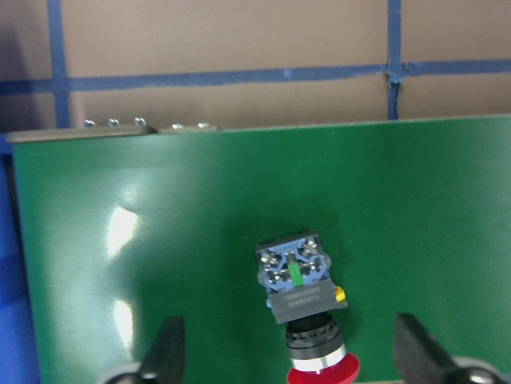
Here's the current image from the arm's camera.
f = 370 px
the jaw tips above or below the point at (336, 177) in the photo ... below
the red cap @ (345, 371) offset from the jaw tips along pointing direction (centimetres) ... 4.3
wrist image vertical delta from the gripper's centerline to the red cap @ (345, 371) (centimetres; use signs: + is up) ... -4.8
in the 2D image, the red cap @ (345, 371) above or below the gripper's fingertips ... below
